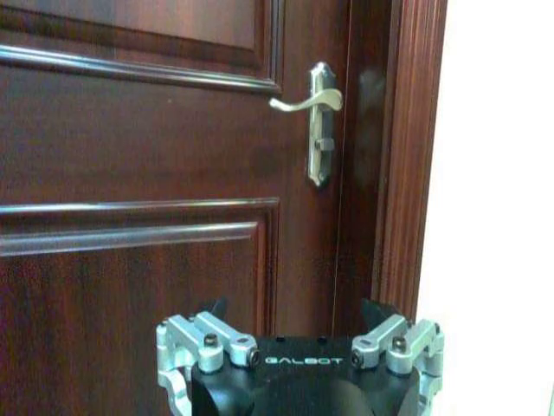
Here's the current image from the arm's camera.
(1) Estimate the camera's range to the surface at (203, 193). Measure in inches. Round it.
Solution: 17 inches
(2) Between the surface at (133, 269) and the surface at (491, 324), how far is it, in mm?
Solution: 684 millimetres
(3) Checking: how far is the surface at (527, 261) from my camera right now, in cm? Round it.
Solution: 60 centimetres
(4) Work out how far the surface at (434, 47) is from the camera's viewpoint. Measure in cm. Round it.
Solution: 40 centimetres
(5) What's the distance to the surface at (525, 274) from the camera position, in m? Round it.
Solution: 0.60 metres
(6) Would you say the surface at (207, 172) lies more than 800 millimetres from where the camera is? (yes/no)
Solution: no
